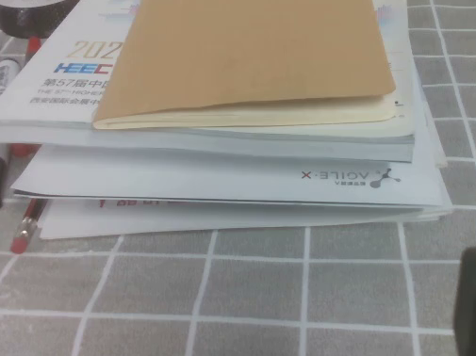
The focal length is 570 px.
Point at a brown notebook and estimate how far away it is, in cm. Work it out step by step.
Location: (244, 30)
Endpoints: (126, 40), (376, 23)
Size in pixels = √((376 - 126)² + (40 - 23)²) = 251 px
True size ≈ 13.6 cm
Depth = focal length × true size / size in pixels = 570 × 13.6 / 251 = 30.9 cm
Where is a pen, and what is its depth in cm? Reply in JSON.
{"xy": [24, 233], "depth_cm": 29.8}
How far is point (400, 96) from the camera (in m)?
0.28
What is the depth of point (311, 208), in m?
0.30
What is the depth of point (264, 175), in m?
0.29
